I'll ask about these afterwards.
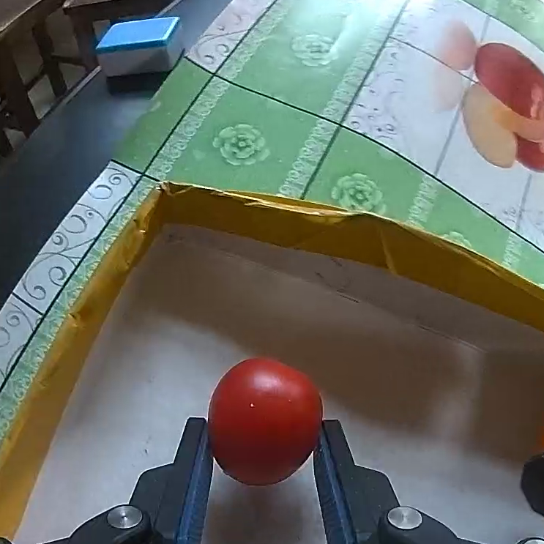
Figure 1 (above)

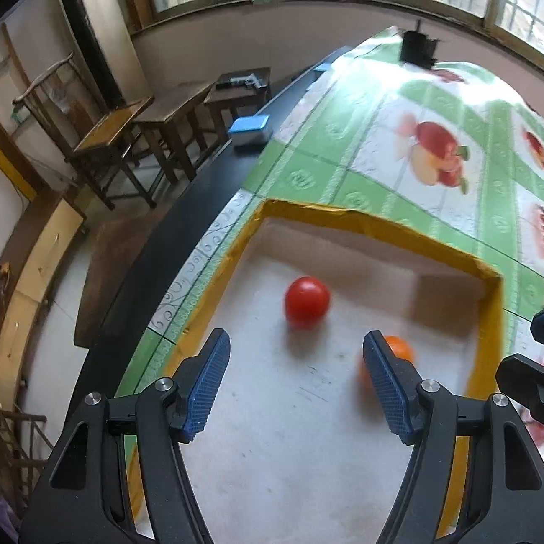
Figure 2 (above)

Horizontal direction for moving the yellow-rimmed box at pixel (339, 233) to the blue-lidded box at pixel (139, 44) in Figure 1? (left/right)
Left.

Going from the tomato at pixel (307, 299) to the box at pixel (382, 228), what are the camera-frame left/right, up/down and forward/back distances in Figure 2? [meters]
0.050 metres right, 0.045 metres up, 0.005 metres forward.

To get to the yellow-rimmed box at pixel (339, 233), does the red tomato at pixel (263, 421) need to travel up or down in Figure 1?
Up.

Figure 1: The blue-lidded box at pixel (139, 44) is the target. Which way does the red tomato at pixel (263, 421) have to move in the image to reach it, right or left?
Left.

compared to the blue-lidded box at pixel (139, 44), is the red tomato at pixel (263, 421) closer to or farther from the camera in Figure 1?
Closer.

